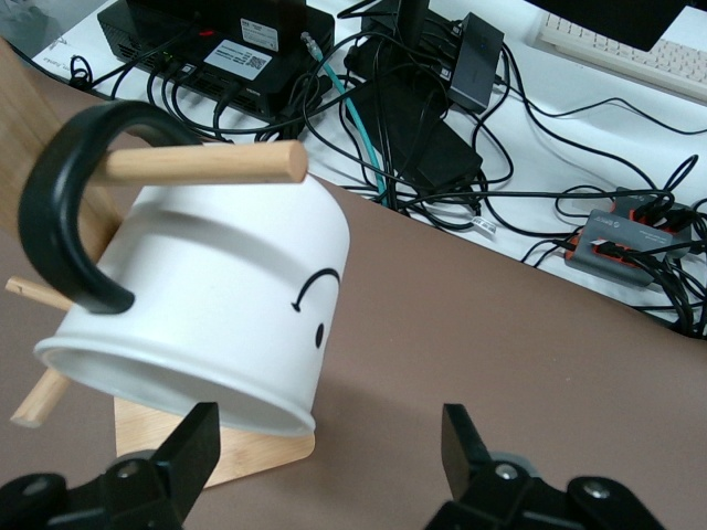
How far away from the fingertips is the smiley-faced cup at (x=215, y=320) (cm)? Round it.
7
